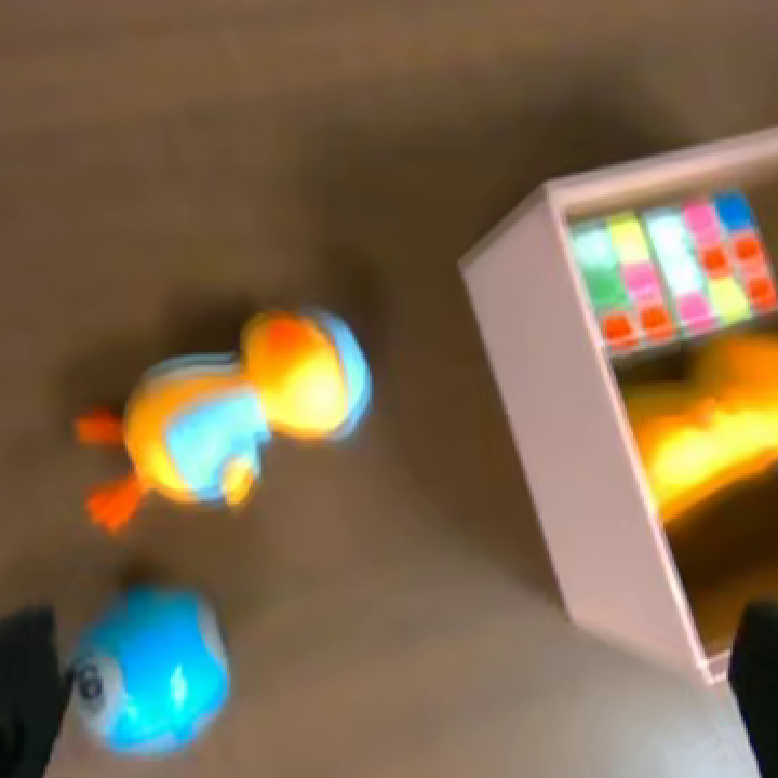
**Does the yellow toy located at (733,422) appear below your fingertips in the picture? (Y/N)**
N

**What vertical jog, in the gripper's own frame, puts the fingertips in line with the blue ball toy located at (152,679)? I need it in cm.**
13.1 centimeters down

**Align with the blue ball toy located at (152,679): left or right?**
left

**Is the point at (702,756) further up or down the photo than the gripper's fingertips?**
down

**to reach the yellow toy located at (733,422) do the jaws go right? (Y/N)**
Y

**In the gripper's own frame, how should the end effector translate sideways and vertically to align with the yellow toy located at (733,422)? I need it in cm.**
14.3 centimeters right, then 7.4 centimeters down

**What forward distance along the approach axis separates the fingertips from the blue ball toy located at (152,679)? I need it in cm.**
10.8 centimeters

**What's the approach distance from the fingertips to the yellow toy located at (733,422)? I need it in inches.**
7.7 inches

